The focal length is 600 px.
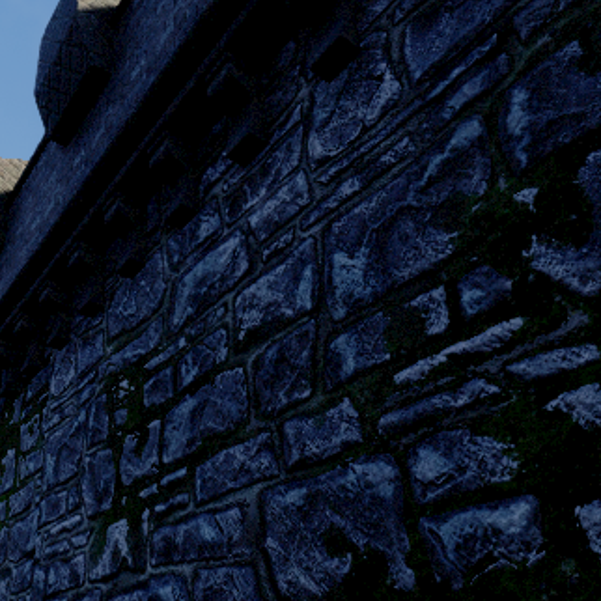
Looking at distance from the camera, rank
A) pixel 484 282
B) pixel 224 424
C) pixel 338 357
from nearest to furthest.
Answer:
pixel 484 282, pixel 338 357, pixel 224 424

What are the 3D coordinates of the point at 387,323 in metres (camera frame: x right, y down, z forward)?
(0.48, 0.16, 3.64)

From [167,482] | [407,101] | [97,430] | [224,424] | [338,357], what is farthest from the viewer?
[97,430]

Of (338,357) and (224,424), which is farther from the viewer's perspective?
(224,424)

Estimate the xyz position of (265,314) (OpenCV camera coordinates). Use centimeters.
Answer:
(-28, 12, 453)

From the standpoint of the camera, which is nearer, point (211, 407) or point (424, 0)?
point (424, 0)

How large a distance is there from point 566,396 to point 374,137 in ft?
7.23

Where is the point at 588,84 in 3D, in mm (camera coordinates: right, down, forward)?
(1301, -962, 3235)

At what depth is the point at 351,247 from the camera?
4075 mm

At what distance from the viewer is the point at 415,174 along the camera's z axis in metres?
3.87

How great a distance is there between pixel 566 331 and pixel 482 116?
1373 mm

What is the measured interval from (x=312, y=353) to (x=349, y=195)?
1091 millimetres

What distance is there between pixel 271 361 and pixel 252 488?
915 mm

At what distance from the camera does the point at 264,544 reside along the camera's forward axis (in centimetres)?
377

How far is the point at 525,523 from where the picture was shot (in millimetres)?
2680

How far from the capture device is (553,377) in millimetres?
2833

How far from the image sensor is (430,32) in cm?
418

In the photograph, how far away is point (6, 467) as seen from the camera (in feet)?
26.8

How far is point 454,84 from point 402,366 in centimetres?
167

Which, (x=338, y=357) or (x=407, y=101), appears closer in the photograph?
(x=338, y=357)

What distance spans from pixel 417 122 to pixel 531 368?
1.79 metres

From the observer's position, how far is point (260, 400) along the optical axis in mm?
4264

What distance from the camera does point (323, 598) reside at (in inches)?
129
